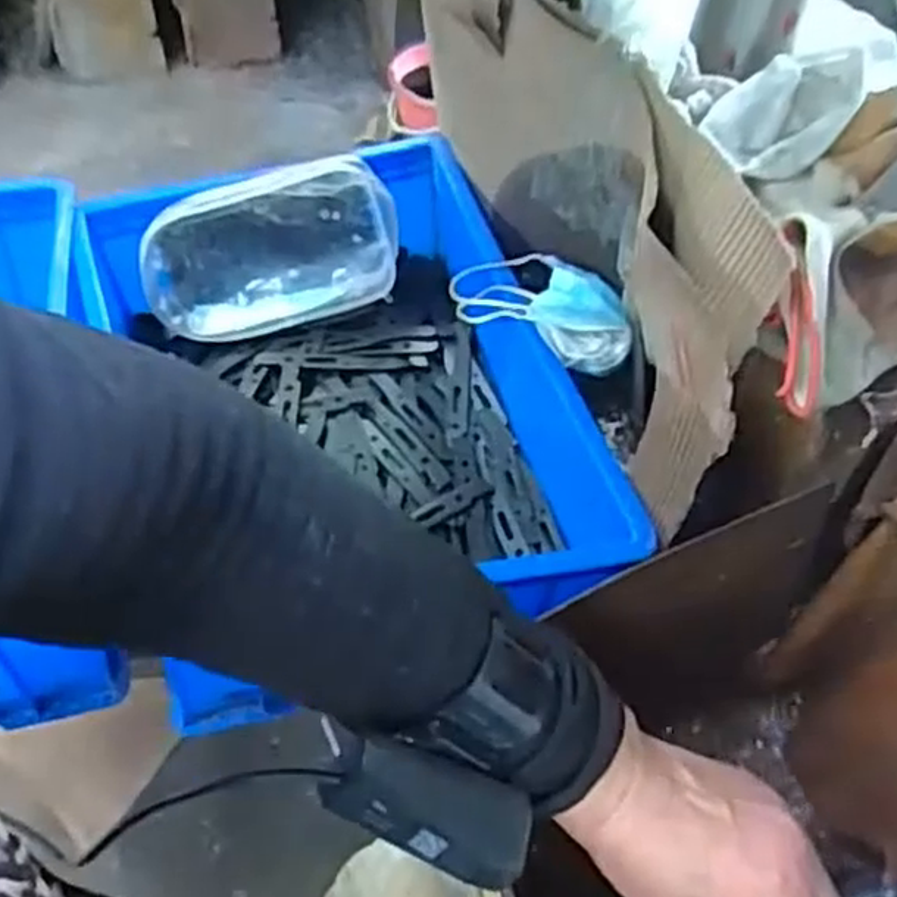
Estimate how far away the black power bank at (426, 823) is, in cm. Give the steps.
Edge pixels: (338, 759), (527, 855)
Physical size ≈ 7.2 cm
Size in the image = √((527 - 338)² + (855 - 759)²) = 212 px
Focal length ≈ 980 px
Distance = focal length · physical size / size in the image = 980 · 7.2 / 212 = 33.3 cm
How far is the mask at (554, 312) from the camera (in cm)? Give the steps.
Edge pixels: (452, 276), (628, 357)
Physical size ≈ 13.4 cm
Size in the image = √((628 - 452)² + (357 - 276)²) = 194 px
Distance = focal length · physical size / size in the image = 980 · 13.4 / 194 = 67.7 cm
